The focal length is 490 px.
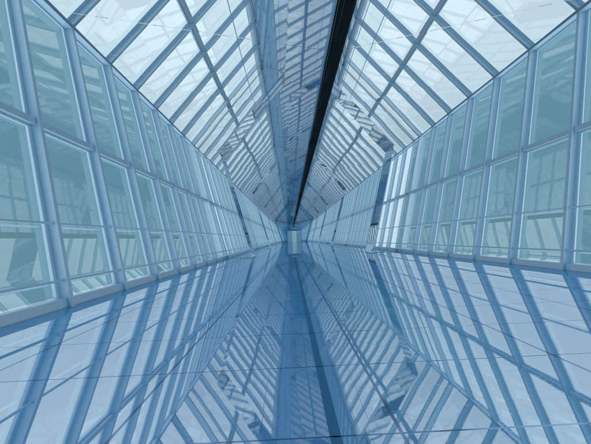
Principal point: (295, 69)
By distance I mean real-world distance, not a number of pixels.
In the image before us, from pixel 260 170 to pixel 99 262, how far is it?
9047 mm

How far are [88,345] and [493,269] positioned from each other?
7.07 meters

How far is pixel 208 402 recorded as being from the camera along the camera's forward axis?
2053mm

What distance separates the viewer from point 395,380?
2.25 meters

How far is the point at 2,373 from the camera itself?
2.70m

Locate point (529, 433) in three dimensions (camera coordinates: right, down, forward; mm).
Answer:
(767, 1192, 1602)

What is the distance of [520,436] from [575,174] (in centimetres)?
773

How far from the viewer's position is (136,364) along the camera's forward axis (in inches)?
109

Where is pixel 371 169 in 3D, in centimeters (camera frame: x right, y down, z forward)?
(449, 588, 2890)

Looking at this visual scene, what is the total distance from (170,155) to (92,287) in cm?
802

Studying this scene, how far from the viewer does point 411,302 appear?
477 cm

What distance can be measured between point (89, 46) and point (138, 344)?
24.7 ft

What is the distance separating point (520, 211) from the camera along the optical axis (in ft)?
32.4

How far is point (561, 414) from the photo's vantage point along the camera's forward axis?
1758mm

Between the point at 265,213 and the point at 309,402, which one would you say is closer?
the point at 309,402

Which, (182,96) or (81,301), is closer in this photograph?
(81,301)

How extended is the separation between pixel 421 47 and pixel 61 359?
7418 mm

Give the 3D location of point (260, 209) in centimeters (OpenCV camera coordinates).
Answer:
(-405, 1624, 5674)

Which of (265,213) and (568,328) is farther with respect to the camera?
(265,213)

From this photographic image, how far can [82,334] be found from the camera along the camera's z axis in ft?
12.5

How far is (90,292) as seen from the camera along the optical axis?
20.9 ft

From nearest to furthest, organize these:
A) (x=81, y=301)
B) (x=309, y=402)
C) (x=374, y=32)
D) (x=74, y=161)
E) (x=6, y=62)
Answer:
(x=309, y=402)
(x=81, y=301)
(x=374, y=32)
(x=74, y=161)
(x=6, y=62)

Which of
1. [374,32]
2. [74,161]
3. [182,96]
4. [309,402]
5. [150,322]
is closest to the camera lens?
[309,402]
